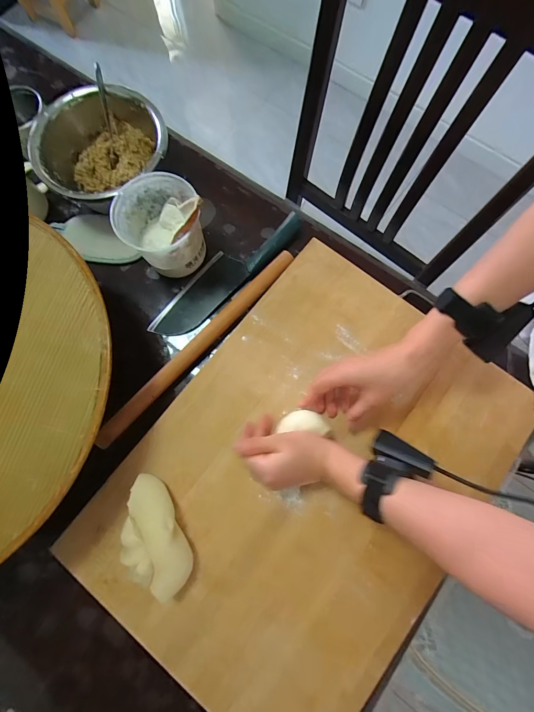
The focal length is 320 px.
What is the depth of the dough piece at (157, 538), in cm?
38.9
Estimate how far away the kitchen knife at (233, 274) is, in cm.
51.3
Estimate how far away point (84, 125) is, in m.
0.45
